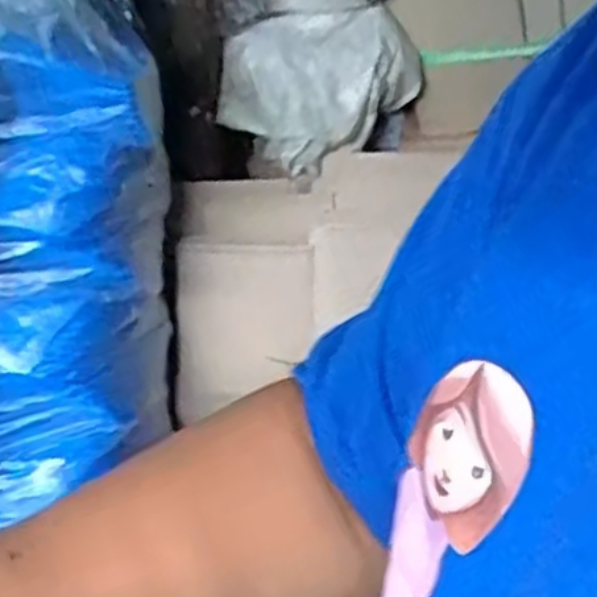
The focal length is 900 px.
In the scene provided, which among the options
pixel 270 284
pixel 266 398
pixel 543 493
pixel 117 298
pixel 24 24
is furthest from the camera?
pixel 270 284

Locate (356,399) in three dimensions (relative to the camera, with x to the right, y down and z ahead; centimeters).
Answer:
(2.1, 3.7, 32.3)

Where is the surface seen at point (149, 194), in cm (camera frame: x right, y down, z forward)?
(-9.7, -6.8, 59.7)

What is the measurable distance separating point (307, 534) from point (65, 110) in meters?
0.306

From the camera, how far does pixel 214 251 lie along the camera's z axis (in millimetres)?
697

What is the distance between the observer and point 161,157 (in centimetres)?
60.2

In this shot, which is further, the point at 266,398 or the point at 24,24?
the point at 24,24

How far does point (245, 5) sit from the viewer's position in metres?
0.703

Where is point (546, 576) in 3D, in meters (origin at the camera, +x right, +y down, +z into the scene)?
(0.055, 0.061, 0.194)

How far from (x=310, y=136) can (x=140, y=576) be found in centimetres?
45.7

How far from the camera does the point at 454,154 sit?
74.2 centimetres

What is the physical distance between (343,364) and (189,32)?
16.68 inches

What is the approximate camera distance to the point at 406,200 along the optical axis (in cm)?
73.3

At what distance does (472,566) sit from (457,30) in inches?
22.30

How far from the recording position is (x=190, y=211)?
0.708 meters

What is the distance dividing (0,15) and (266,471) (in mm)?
333

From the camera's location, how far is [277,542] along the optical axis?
0.344 meters

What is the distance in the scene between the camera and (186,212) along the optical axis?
70.8cm

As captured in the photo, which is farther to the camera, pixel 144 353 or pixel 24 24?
pixel 144 353

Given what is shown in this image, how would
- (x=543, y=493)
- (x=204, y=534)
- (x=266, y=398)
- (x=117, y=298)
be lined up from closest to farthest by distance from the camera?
(x=543, y=493), (x=204, y=534), (x=266, y=398), (x=117, y=298)

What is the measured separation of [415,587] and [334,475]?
119mm

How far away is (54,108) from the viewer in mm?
531

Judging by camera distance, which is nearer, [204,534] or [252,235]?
[204,534]
